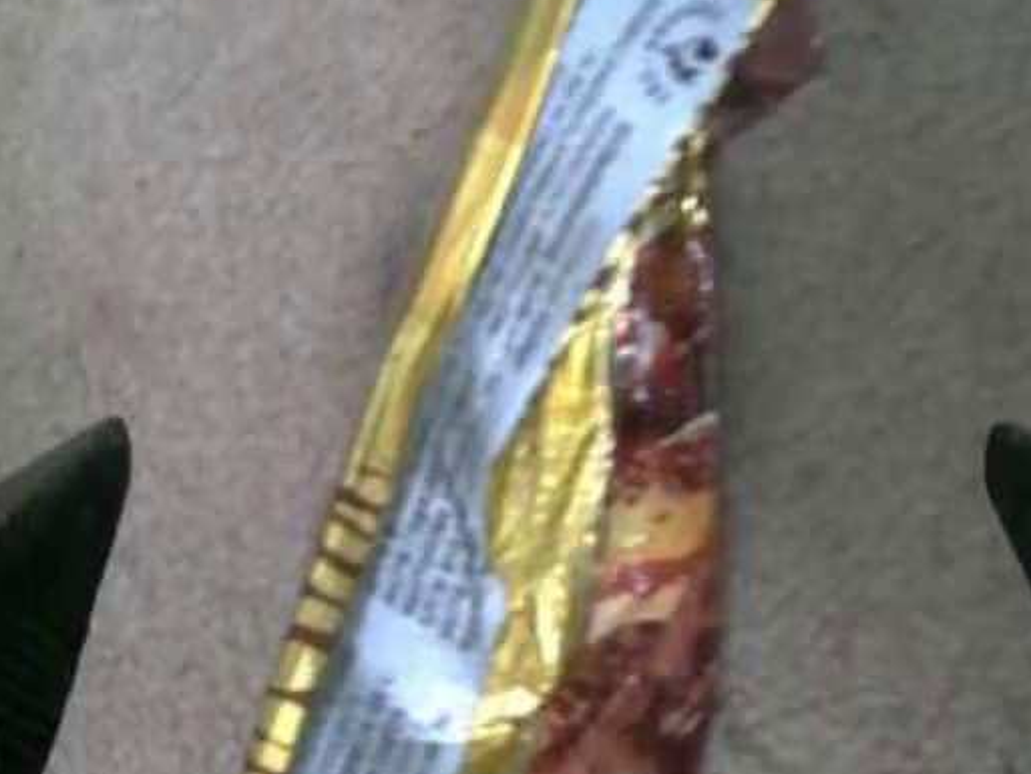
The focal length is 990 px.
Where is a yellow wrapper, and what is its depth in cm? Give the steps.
Location: (513, 553)
Endpoints: (373, 387), (723, 500)
Span in pixels = √((723 − 373)² + (500 − 387)²) = 368 px
True span ≈ 6.2 cm
Depth = focal length × true span / span in pixels = 990 × 6.2 / 368 = 16.7 cm
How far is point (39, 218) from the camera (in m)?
0.213
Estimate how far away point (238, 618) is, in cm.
20.0
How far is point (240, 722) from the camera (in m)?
0.200
